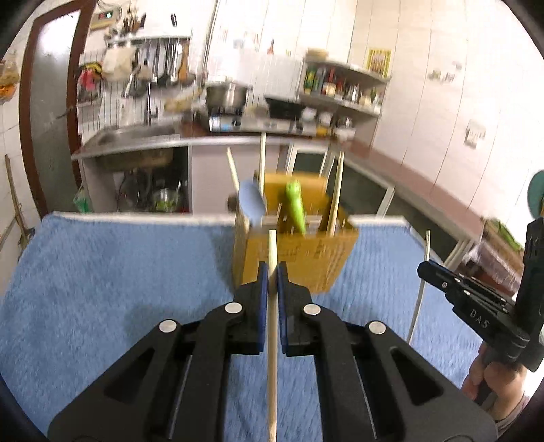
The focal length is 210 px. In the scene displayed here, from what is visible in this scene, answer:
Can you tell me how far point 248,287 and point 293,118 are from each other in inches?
54.81

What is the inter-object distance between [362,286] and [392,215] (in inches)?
34.06

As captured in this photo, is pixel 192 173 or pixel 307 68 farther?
pixel 307 68

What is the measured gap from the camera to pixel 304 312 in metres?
0.075

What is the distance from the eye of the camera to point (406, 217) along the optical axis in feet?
3.167

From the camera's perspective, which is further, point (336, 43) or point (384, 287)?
point (336, 43)

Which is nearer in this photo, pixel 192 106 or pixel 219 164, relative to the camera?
pixel 219 164

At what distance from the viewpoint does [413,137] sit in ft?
4.157

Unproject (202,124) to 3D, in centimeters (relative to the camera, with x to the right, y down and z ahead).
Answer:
(-41.0, -54.8, 111.8)

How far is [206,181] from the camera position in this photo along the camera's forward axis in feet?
3.674

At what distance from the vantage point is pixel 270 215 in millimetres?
296

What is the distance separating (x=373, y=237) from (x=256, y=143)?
2.850ft

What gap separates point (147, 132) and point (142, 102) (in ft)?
1.124

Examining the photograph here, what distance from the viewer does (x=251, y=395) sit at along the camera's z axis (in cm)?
17.6

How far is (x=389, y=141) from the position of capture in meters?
1.470

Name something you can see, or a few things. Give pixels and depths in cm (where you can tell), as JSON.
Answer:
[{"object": "blue spoon", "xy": [252, 204], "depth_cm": 25.2}, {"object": "yellow perforated utensil holder", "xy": [296, 258], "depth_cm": 25.1}, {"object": "green utensil", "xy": [296, 207], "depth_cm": 27.7}, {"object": "pale wooden chopstick", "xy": [272, 340]}, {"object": "blue towel", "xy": [118, 271], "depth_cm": 27.0}, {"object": "sink", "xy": [136, 136], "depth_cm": 88.8}]

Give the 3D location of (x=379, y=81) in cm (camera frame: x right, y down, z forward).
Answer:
(92.0, -115.6, 135.0)

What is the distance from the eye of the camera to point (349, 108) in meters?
1.718
